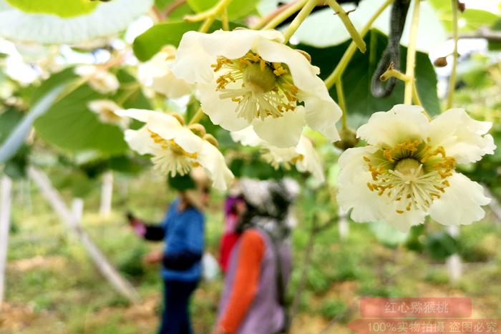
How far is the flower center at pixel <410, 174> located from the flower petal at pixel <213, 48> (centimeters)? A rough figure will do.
8cm
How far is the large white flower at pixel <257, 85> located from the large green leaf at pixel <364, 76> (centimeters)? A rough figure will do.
6cm
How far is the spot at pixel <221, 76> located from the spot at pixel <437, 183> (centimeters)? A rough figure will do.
8cm
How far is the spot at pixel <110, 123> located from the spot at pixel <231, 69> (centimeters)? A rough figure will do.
17cm
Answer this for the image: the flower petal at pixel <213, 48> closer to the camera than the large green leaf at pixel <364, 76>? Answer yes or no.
yes
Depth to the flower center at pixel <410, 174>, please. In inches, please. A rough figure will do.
9in
